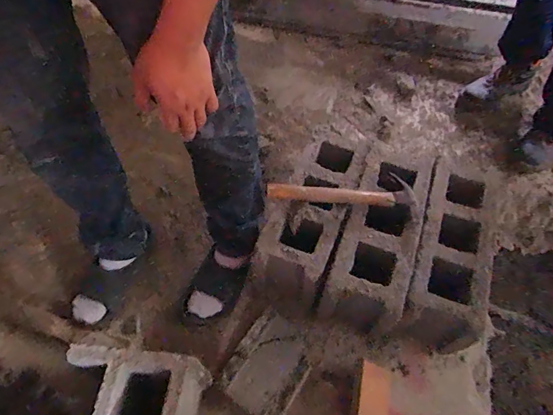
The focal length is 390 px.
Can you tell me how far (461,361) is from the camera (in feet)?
2.783

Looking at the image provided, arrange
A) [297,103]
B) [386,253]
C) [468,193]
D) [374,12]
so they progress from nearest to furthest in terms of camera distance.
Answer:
[386,253], [468,193], [297,103], [374,12]

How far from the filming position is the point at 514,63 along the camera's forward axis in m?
1.385

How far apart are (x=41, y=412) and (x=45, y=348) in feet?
0.430

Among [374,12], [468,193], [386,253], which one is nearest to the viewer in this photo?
[386,253]

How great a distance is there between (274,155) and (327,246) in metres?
0.482

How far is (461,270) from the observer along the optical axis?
0.769 m

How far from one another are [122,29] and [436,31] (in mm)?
1373

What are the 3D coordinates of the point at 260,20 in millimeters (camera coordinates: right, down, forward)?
(-59, -708, 1478)

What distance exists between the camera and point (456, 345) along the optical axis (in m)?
0.826

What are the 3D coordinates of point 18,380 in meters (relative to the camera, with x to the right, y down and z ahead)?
(-0.533, 0.358, 0.809)

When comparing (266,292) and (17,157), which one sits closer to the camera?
(266,292)

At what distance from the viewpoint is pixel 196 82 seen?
505 millimetres

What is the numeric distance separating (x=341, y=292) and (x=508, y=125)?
2.926 feet

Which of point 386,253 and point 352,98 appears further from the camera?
point 352,98

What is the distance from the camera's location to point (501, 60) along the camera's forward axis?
1.351 metres

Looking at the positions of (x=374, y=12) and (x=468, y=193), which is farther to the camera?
(x=374, y=12)

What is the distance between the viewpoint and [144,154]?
1107 mm

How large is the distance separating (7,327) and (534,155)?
143.7cm

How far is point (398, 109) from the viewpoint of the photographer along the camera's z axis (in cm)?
130.5

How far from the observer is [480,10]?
57.95 inches

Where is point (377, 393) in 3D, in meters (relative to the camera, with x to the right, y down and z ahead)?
(0.209, 0.385, 0.808)

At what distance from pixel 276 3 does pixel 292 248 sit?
112.7cm
